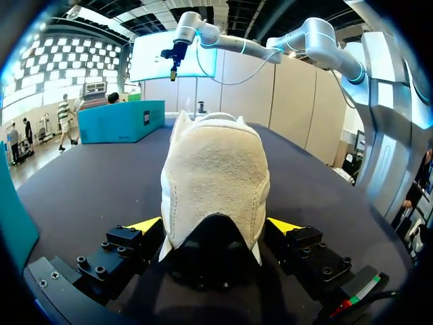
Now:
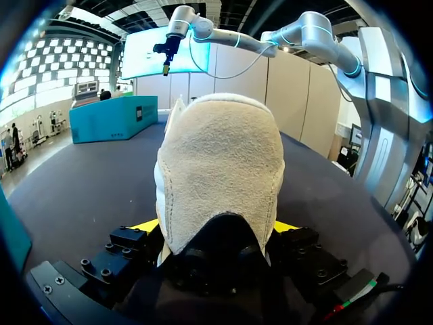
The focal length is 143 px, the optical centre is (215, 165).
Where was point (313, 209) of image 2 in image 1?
[308, 215]
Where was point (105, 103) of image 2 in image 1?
[113, 106]
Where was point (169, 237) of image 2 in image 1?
[172, 233]
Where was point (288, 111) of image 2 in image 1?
[294, 117]
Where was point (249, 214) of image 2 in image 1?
[235, 215]
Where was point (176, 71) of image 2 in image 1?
[183, 75]
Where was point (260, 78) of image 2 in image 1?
[267, 83]
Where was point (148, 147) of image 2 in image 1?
[155, 151]
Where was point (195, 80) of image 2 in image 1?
[202, 84]
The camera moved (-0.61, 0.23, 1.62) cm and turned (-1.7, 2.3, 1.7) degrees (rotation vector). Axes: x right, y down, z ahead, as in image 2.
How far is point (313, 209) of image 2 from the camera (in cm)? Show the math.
Same point in image 1: (308, 215)
Lens distortion: too large to triangulate
Depth ~ 16.4 cm
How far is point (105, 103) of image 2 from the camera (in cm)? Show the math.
Same point in image 1: (113, 106)
Lens distortion: too large to triangulate
Depth ~ 32.1 cm
